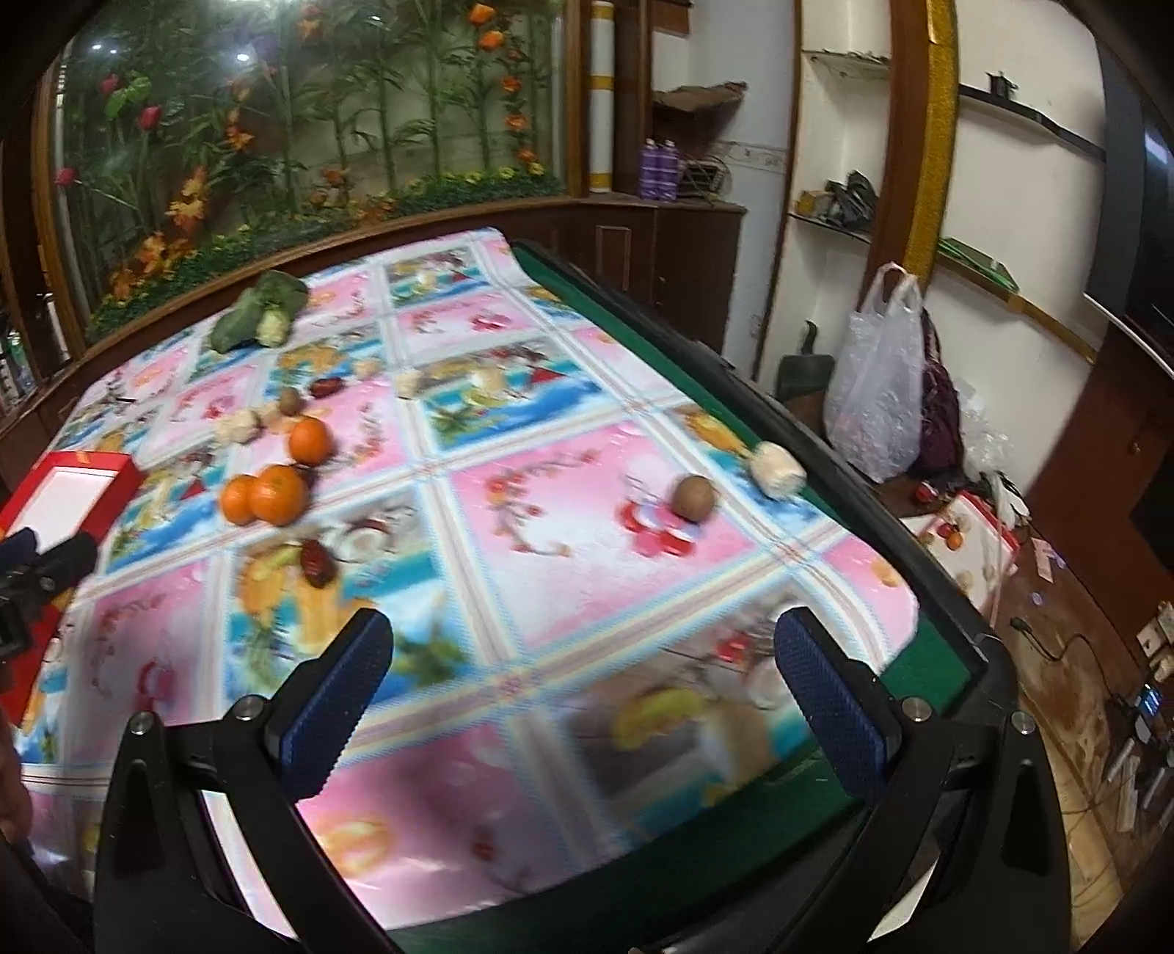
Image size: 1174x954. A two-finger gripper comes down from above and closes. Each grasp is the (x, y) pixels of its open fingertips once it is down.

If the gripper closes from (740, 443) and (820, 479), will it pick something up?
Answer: No

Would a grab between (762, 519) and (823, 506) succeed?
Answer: No

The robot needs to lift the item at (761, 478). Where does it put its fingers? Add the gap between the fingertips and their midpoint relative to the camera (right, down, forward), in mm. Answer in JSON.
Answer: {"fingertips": [[729, 466], [816, 500]], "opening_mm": 52, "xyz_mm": [103, -1, 229]}

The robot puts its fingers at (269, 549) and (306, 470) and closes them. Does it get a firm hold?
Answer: Yes

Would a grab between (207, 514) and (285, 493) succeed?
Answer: No

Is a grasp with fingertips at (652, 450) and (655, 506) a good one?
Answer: No

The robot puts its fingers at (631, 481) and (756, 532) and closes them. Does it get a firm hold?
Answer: Yes

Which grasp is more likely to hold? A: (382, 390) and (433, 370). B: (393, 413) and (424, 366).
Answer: B

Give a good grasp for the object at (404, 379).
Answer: [[388, 389], [436, 387]]

